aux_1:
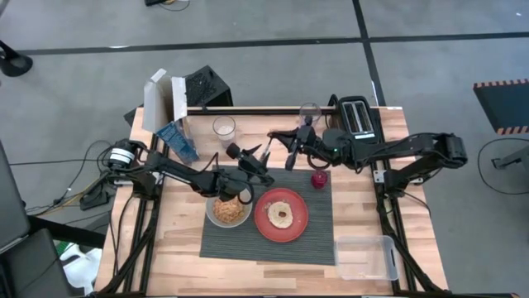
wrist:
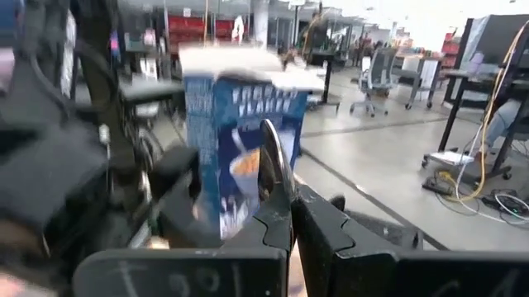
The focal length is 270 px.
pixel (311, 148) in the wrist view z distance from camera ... 10.5 ft
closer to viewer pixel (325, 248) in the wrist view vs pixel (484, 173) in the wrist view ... pixel (325, 248) in the wrist view
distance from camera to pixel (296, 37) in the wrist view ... 16.2 ft
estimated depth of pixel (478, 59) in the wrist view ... 8.1 ft
